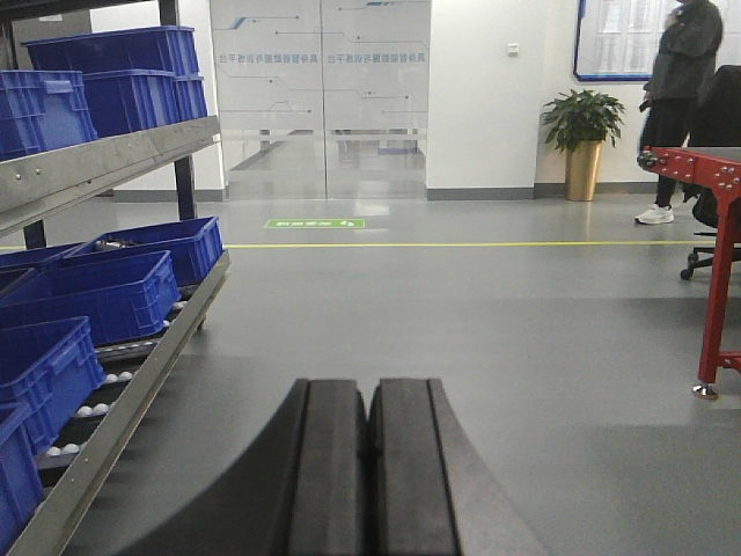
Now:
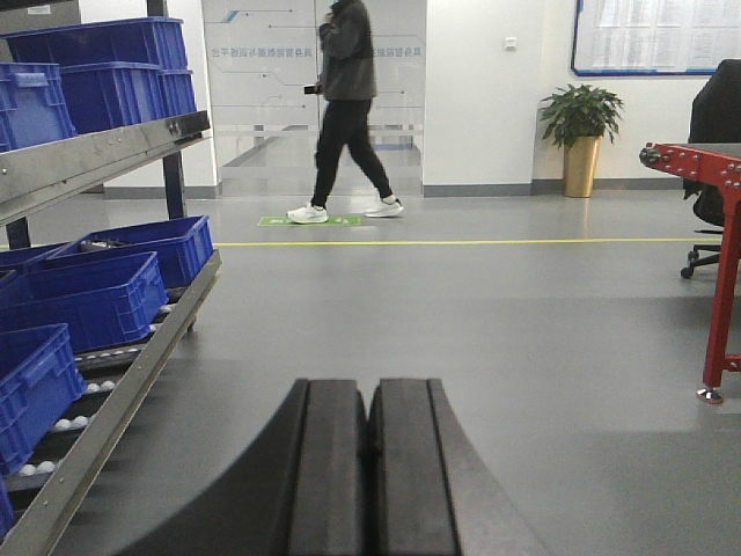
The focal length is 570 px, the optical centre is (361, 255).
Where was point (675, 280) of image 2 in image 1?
[675, 282]
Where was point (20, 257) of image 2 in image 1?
[38, 256]
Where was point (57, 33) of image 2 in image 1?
[74, 41]
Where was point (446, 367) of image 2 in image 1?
[448, 366]
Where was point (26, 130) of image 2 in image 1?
[53, 133]
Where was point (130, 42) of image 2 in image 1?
[145, 50]
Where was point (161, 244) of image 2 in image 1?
[173, 244]
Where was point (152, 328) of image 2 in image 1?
[166, 323]
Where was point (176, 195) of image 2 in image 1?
[187, 197]
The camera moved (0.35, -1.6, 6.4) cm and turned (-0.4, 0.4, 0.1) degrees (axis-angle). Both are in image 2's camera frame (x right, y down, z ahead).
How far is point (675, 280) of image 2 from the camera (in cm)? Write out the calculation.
In image 1: (675, 282)
Lens distortion: small
Without the rotation = (675, 282) rotated by (0.4, -0.4, -0.1) degrees = (670, 277)
Shift in x = 670 - 675 = -5 px, too small to triangulate
Depth ≈ 289.6 cm
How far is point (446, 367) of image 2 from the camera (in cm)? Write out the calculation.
In image 1: (448, 366)
Lens distortion: small
Without the rotation = (448, 366) rotated by (0.4, -0.4, -0.1) degrees = (444, 362)
Shift in y = 362 - 367 = -5 px, too small to triangulate
Depth ≈ 205.7 cm
